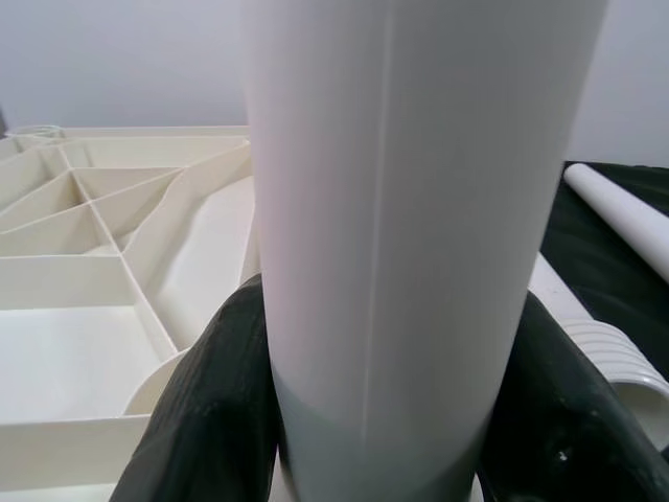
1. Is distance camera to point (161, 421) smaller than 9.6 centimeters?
Yep
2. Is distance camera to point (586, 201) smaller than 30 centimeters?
Nope
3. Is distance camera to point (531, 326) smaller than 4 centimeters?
Nope
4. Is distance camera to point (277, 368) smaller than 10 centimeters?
Yep
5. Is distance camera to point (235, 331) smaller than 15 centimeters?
Yep
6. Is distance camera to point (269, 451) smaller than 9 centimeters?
Yep
